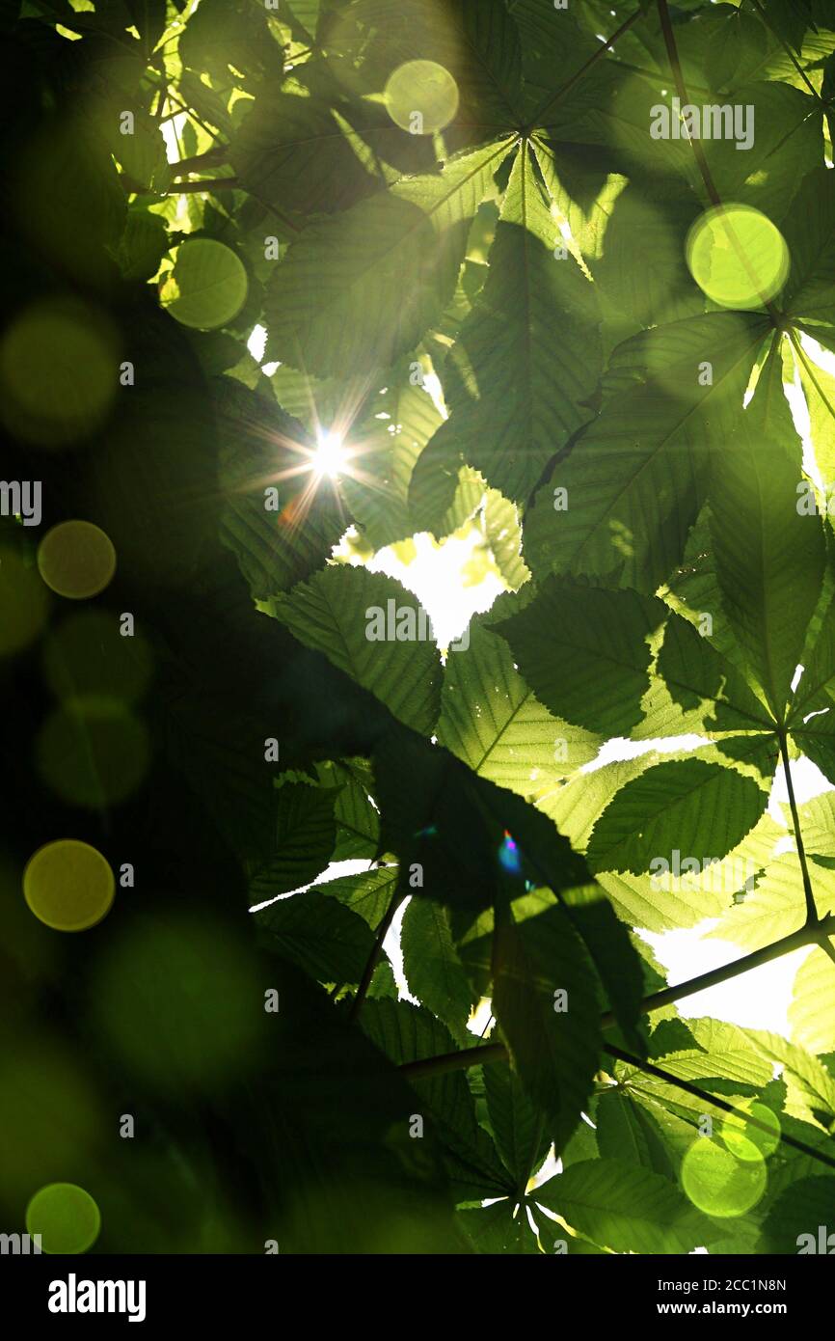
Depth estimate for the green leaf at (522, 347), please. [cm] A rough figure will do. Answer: 62
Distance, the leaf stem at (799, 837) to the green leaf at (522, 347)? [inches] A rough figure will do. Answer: 11
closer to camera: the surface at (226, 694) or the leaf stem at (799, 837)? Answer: surface at (226, 694)
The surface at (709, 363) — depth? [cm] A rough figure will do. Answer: 60
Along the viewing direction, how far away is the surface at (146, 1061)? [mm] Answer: 361
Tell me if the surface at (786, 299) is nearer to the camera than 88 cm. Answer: Yep.
